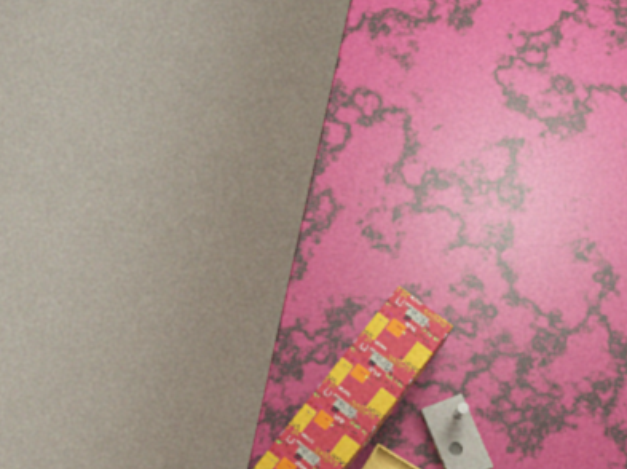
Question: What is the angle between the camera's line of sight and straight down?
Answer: 19°

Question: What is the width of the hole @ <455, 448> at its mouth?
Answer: 0.013 m

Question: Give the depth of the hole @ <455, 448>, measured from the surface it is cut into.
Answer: 0.007 m

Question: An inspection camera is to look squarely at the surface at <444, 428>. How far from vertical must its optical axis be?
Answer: 0°

